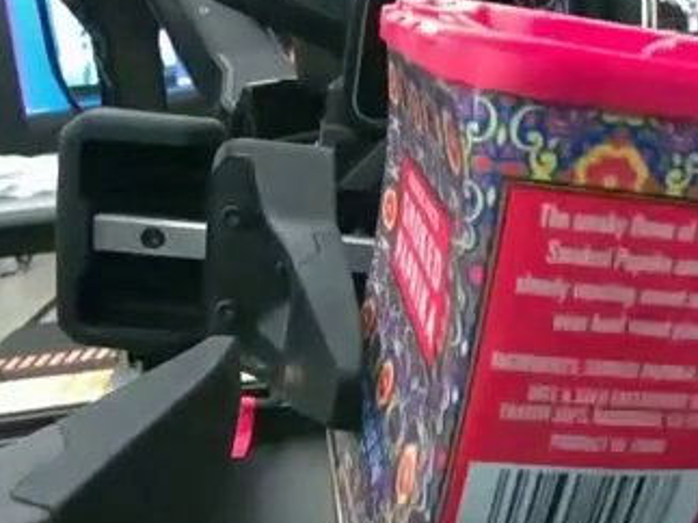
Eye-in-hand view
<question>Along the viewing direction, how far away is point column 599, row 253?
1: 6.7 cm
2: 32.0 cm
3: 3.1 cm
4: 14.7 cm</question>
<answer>1</answer>
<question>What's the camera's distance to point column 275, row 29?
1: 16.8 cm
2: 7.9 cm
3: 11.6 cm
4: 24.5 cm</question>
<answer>4</answer>
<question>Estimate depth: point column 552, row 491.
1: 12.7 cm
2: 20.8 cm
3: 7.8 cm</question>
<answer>3</answer>
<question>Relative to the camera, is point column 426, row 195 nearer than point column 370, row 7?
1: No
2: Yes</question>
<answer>2</answer>
